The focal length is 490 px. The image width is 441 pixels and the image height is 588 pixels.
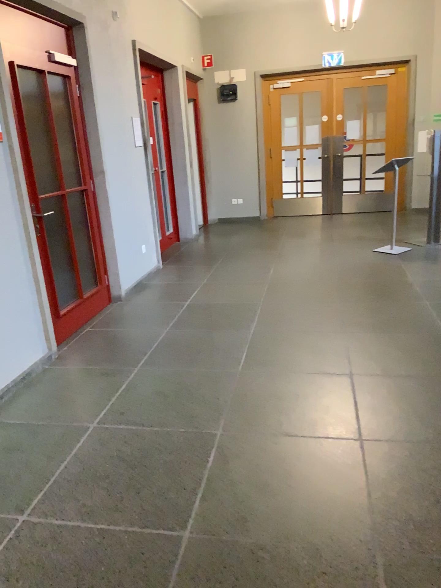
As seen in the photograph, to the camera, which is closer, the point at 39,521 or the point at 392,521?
the point at 392,521

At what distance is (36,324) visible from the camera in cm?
326

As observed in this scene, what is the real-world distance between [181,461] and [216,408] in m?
0.47

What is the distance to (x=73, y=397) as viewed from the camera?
2.91m

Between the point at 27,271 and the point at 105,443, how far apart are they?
4.41 feet

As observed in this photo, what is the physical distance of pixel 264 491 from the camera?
203cm

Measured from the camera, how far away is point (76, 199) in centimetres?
401

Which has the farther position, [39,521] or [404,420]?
[404,420]

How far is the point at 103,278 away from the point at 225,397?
214cm

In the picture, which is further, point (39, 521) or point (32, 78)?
point (32, 78)

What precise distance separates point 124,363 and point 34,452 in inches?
40.1

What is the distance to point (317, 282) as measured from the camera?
15.6 feet

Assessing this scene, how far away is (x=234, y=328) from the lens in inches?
150

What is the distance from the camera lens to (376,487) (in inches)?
79.1

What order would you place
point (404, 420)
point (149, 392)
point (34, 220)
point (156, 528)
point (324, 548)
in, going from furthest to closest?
point (34, 220) > point (149, 392) > point (404, 420) > point (156, 528) > point (324, 548)

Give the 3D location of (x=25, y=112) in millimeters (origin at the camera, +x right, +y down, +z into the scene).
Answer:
(-1269, -1143, 3184)

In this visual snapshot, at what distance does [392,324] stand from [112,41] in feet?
11.8

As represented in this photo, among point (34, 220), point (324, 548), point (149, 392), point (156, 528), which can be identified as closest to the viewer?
point (324, 548)

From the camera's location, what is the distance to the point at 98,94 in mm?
4355

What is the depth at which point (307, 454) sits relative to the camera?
2.24 m

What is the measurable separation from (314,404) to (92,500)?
49.2 inches

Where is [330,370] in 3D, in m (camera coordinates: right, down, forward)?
(0.69, 0.51, 3.04)

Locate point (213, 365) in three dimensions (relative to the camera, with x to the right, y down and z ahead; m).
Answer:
(-0.04, 0.51, 3.21)
